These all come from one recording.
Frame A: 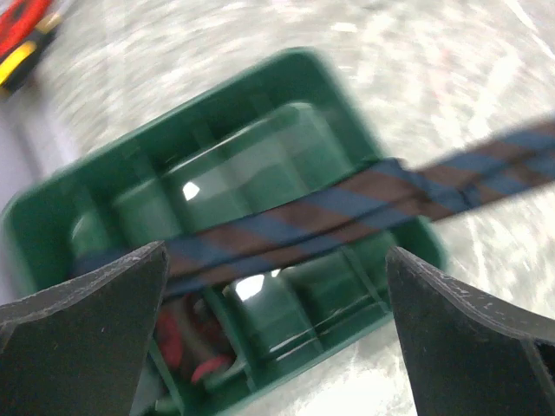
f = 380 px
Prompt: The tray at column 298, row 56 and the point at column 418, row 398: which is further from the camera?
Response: tray at column 298, row 56

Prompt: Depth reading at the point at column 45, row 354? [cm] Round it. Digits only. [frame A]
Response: 8

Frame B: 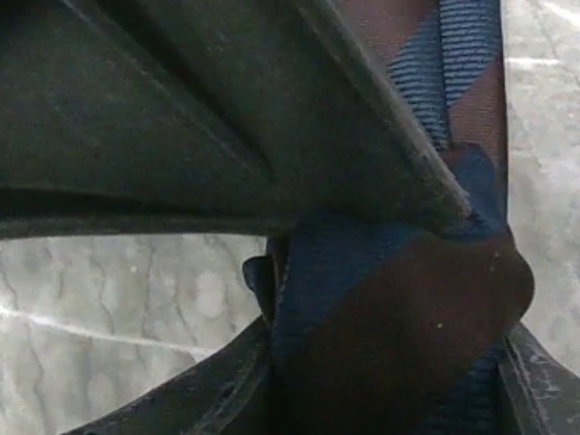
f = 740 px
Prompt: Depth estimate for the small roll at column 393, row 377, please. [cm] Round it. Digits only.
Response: 12

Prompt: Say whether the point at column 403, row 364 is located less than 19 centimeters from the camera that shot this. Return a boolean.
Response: true

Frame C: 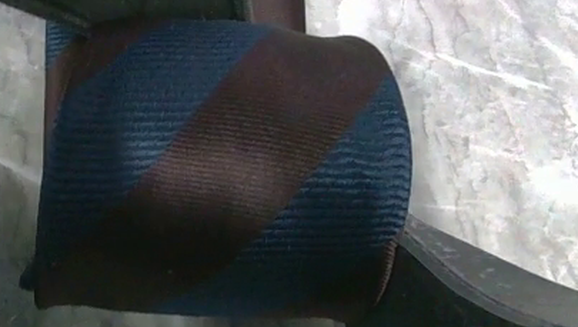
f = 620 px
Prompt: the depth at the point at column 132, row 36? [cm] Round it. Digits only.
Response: 11

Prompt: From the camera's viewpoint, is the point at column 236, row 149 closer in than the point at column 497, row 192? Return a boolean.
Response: true

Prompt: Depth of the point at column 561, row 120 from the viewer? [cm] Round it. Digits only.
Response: 18

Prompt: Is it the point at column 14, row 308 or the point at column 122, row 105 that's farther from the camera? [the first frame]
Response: point at column 122, row 105

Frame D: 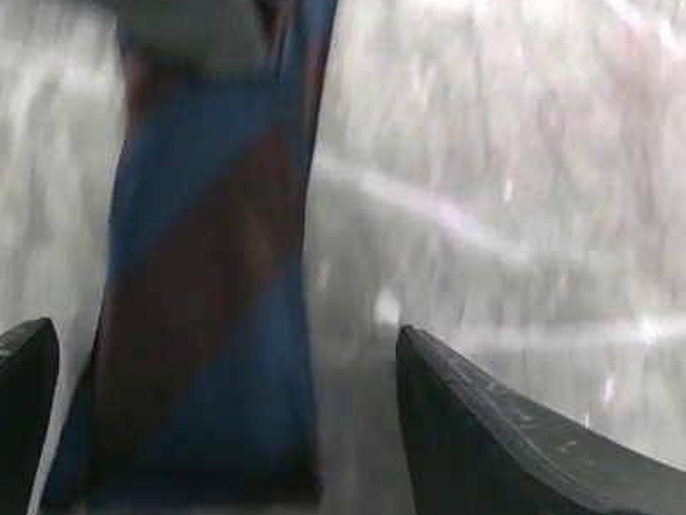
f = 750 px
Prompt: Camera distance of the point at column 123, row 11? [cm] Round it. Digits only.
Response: 14

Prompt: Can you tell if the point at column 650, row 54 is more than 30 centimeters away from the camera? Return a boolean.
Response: false

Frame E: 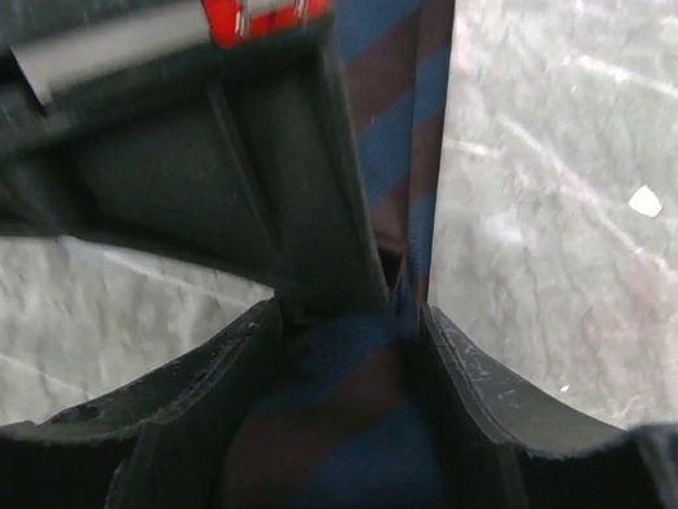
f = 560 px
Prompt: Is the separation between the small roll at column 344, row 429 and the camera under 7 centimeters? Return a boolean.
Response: false

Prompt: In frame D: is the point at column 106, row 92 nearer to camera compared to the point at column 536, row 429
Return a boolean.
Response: false

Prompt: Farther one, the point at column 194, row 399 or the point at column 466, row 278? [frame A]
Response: point at column 466, row 278

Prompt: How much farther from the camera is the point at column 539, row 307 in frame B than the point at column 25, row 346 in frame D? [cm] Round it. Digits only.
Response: 2

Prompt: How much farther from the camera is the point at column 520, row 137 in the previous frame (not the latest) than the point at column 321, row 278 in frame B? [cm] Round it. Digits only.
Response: 5

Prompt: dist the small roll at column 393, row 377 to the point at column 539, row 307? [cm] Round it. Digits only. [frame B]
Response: 5

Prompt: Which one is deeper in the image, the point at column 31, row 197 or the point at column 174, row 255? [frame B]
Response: point at column 174, row 255

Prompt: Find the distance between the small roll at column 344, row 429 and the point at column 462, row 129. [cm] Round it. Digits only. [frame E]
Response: 11

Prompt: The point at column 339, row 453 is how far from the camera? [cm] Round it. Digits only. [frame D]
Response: 15

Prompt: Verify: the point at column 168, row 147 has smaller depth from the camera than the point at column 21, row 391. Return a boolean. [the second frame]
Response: true

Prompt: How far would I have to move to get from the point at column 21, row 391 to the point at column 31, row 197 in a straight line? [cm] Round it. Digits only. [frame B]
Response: 8

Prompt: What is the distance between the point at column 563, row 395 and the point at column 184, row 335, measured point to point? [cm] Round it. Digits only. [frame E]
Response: 11

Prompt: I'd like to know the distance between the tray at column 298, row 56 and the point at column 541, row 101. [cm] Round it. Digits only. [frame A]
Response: 27

